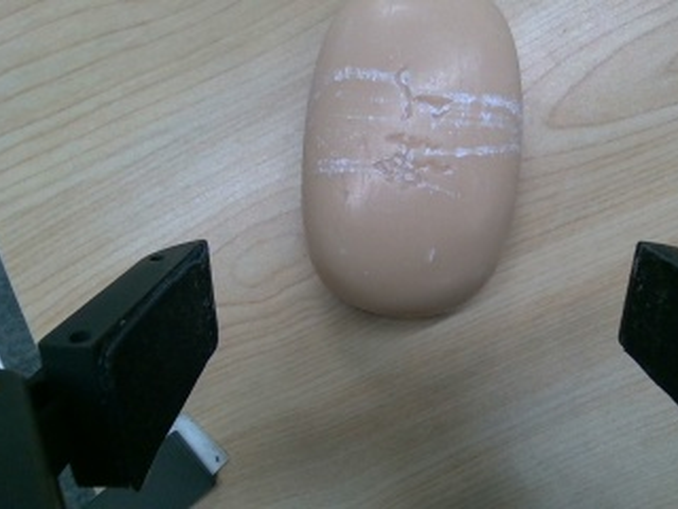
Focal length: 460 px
Which of the spot at column 60, row 32 and the spot at column 640, row 81 is at the front, depth-wise? The spot at column 640, row 81
Give me the range from the camera to the spot at column 274, row 395. [cm] Approx. 14.3 cm
I'd like the distance from the camera to the spot at column 342, row 174. [cm] Approx. 11.6 cm
Would you say the spot at column 494, row 346 sits under 19 cm away from the camera? (yes/no) Yes
Could you estimate how far the spot at column 43, row 304 is from the camera, in cm? Approx. 15.3 cm
